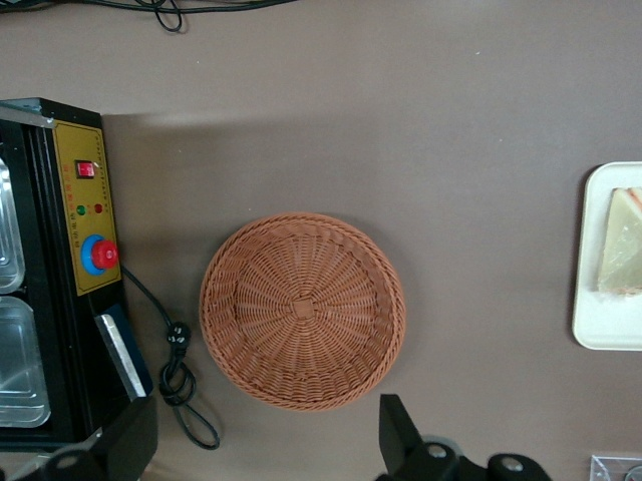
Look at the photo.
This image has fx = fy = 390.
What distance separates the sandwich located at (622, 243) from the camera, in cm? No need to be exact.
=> 54cm
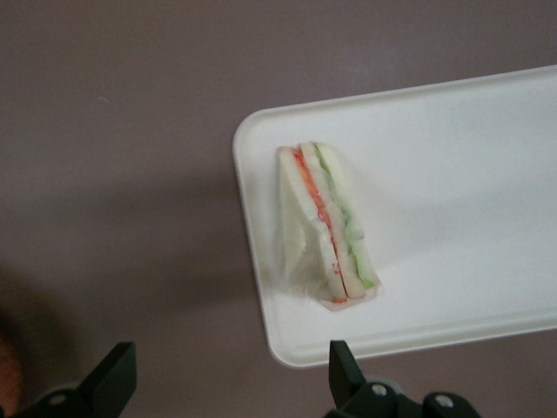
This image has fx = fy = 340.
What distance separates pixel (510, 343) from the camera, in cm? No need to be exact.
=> 37cm
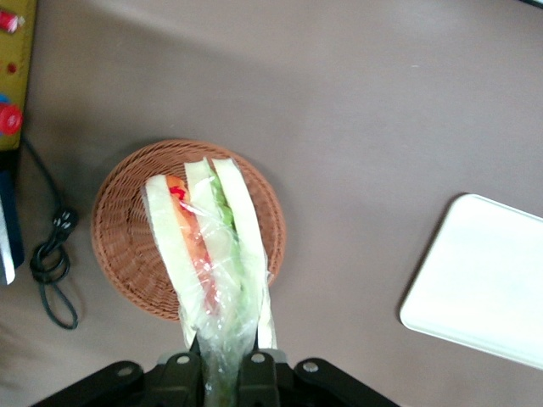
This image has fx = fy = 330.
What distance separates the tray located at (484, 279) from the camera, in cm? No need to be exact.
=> 59cm
